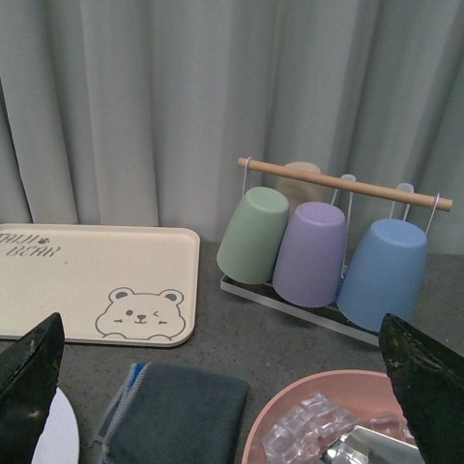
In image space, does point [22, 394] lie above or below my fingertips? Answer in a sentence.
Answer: Point [22, 394] appears below the fingertips in the picture.
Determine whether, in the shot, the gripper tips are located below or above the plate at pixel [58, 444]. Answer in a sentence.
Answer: In the shot, the gripper tips are above the plate at pixel [58, 444].
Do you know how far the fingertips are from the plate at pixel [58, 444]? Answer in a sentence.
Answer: Right now, the plate at pixel [58, 444] is 0.322 metres from the gripper tips.
